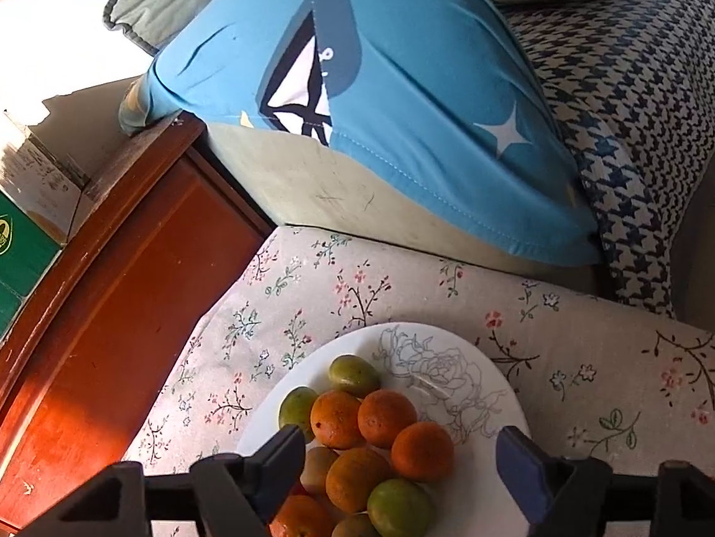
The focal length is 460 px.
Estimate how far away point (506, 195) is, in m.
0.221
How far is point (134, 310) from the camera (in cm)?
39.0
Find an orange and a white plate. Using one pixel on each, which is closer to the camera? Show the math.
Orange: at (423, 447), depth ≈ 21.1 cm
White plate: at (451, 383), depth ≈ 24.1 cm
Depths: 21.1 < 24.1
Closer to the camera: orange
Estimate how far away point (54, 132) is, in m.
0.547
